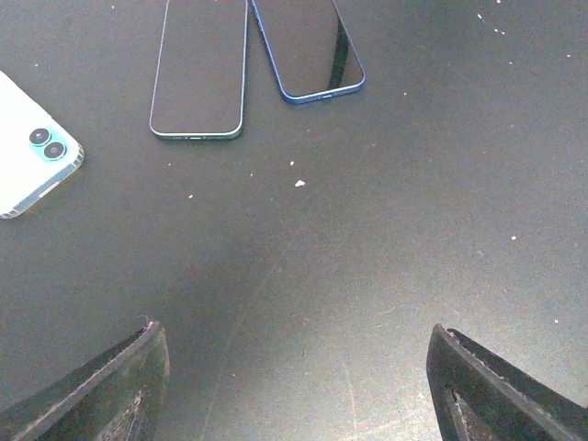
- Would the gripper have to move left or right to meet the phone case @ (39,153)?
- Left.
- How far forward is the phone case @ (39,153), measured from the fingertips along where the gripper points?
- Roughly 7.1 inches.
